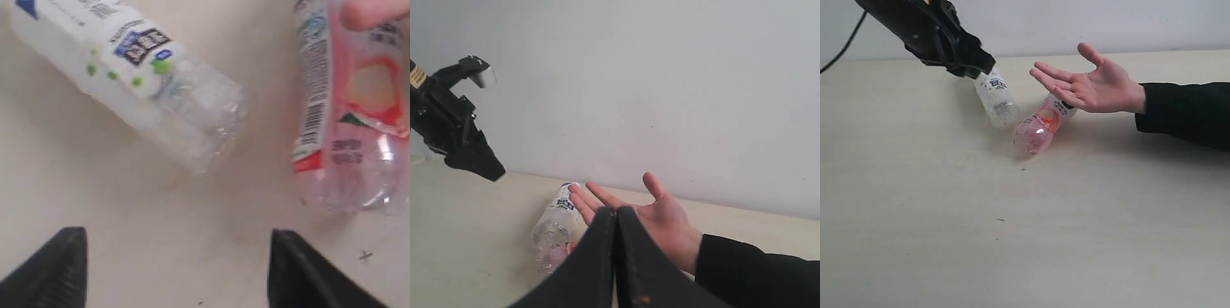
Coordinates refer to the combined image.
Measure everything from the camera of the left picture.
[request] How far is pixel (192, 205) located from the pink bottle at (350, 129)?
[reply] roughly 11.6 centimeters
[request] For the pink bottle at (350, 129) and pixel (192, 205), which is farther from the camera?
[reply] pixel (192, 205)
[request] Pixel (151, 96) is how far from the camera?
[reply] roughly 26.6 centimeters
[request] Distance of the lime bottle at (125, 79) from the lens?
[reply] roughly 26.9 centimeters
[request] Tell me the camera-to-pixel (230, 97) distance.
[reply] roughly 26.2 centimeters
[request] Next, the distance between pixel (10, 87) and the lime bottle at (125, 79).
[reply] roughly 12.3 centimeters
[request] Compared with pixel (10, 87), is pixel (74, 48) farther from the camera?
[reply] nope
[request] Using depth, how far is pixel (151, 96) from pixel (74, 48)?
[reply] roughly 6.1 centimeters
